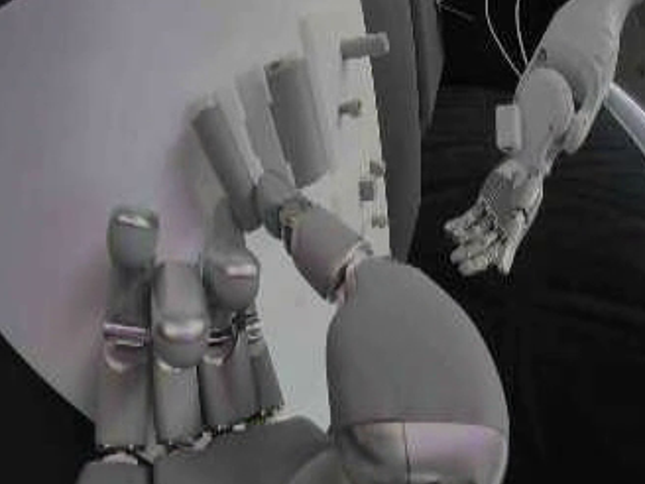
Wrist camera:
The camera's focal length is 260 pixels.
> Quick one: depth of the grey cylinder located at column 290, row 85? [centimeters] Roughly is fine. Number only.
13
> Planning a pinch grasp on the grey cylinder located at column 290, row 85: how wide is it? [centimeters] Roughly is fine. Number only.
2
